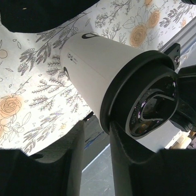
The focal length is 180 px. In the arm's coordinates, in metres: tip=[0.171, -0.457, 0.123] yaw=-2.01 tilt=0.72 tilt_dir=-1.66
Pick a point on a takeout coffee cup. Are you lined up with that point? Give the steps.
Takeout coffee cup: pixel (94, 69)
Where the gripper would land if it went straight down: (98, 121)
Offset right in the picture ≈ 0.018 m (as if seen from straight overhead; perspective puts the point's pixel left of the landing spot)
Offset up in the picture ≈ 0.032 m
Picture right, in the arm's axes = (cos(yaw), sin(yaw)) = (cos(-2.01), sin(-2.01)) = (-0.425, -0.905)
Picture up, in the arm's axes = (-sin(yaw), cos(yaw)) = (0.905, -0.425)
Move = offset right × picture right + offset up × picture up = 0.018 × (-0.425, -0.905) + 0.032 × (0.905, -0.425) = (0.021, -0.030) m
Goal = tip + move = (0.171, -0.457) + (0.021, -0.030) = (0.192, -0.487) m
Length of the move = √(0.021² + (-0.030)²) = 0.037 m
Lined up (within 0.02 m)? 0.037 ≥ 0.02, so no
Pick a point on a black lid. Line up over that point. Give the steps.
Black lid: pixel (143, 94)
Where the gripper would land if it went straight down: (98, 121)
Offset right in the picture ≈ 0.024 m
Offset up in the picture ≈ 0.030 m
Picture right, in the arm's axes = (cos(yaw), sin(yaw)) = (cos(-2.01), sin(-2.01)) = (-0.425, -0.905)
Picture up, in the arm's axes = (-sin(yaw), cos(yaw)) = (0.905, -0.425)
Move = offset right × picture right + offset up × picture up = 0.024 × (-0.425, -0.905) + 0.030 × (0.905, -0.425) = (0.017, -0.034) m
Goal = tip + move = (0.171, -0.457) + (0.017, -0.034) = (0.188, -0.491) m
Length of the move = √(0.017² + (-0.034)²) = 0.038 m
Lined up already (within 0.02 m)? 0.038 ≥ 0.02, so no
